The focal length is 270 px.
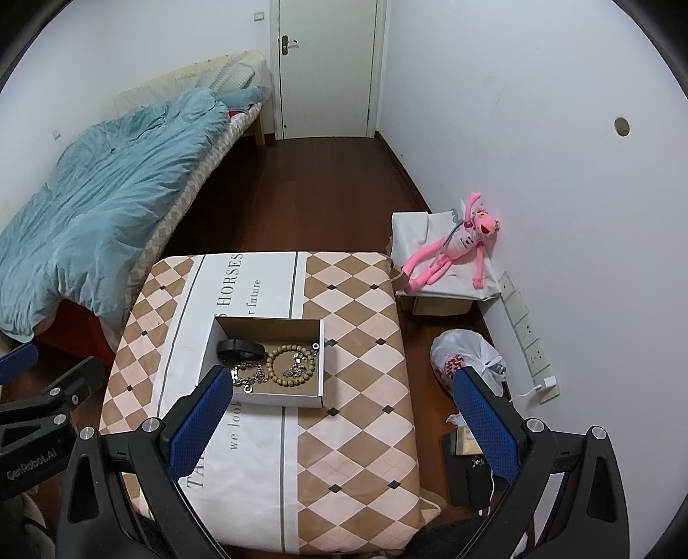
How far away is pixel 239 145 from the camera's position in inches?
82.58

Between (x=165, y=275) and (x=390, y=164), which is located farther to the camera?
(x=390, y=164)

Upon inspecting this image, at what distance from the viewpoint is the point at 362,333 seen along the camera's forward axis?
1.520ft

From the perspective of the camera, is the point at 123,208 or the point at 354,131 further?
the point at 354,131

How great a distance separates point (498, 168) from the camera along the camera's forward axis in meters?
0.72

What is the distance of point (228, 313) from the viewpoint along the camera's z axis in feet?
1.56

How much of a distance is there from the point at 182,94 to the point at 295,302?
78.29 inches

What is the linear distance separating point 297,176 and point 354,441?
1725 millimetres

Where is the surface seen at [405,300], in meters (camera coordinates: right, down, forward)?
(0.226, 0.029, 0.930)

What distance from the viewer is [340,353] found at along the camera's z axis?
439mm

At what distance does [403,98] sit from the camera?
1433 mm

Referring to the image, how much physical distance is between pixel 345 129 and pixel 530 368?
7.877ft

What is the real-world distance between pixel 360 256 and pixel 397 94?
1699 millimetres

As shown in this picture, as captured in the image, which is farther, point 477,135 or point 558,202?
point 477,135

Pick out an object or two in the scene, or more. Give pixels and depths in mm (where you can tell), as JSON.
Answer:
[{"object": "table", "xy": [357, 379], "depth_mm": 411}, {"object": "white plastic bag", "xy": [467, 361]}, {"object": "black band", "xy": [239, 347]}, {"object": "silver chain", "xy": [247, 373]}, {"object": "pink plush toy", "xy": [456, 241], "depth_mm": 877}, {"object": "shallow open cardboard box", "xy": [210, 351], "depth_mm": 367}]

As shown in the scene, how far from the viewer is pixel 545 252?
575 mm

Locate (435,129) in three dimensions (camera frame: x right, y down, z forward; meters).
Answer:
(0.476, -0.831, 1.104)

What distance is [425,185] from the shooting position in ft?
4.48
